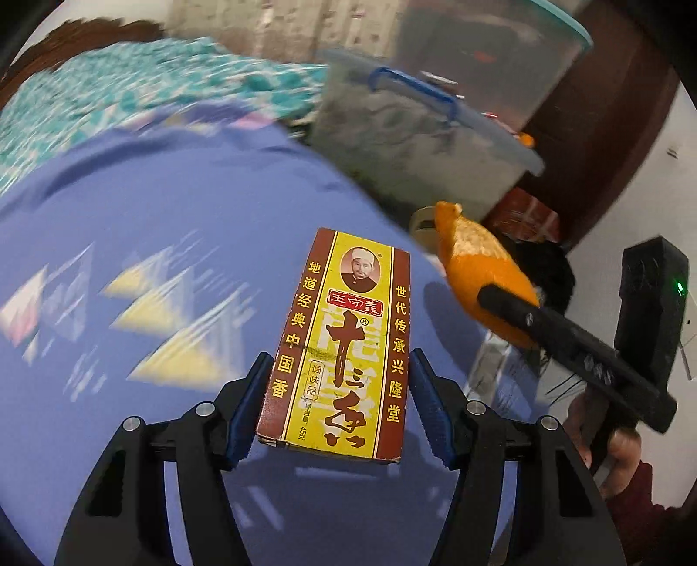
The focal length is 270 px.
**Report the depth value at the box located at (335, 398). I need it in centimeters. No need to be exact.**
I'd say 10 cm.

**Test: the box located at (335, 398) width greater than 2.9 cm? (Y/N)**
Y

